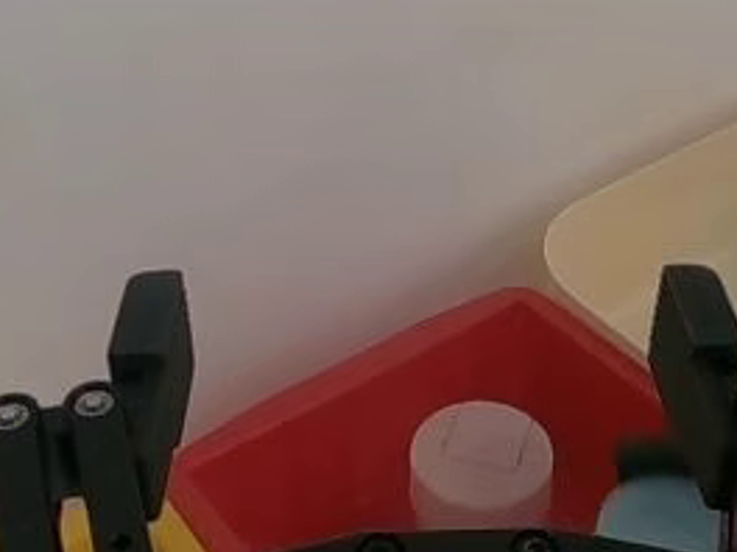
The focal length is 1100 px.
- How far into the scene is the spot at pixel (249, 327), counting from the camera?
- Around 18.1 inches
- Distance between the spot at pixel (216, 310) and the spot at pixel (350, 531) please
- Around 4.5 inches
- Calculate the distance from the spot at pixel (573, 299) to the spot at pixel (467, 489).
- Around 4.8 inches
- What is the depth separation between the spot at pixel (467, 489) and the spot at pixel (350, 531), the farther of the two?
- Around 3.8 inches
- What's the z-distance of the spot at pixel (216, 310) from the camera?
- Around 17.5 inches
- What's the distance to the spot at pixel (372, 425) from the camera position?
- Around 18.3 inches
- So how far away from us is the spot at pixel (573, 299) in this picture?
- Around 18.6 inches
